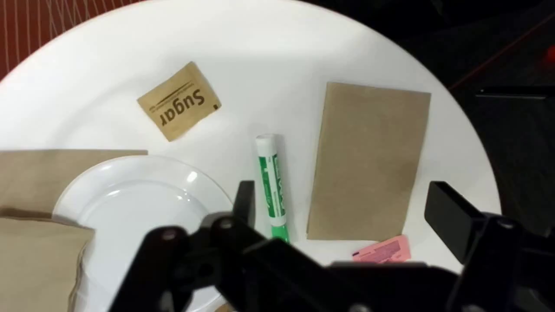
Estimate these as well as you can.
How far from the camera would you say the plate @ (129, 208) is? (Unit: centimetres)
32 cm.
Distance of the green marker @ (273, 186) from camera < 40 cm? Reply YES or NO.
YES.
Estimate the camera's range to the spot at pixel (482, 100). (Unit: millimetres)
1118 mm.
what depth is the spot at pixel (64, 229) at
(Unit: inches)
12 in.
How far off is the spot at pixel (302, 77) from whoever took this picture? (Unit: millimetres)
300 mm.
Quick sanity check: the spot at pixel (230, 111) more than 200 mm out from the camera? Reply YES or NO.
YES.
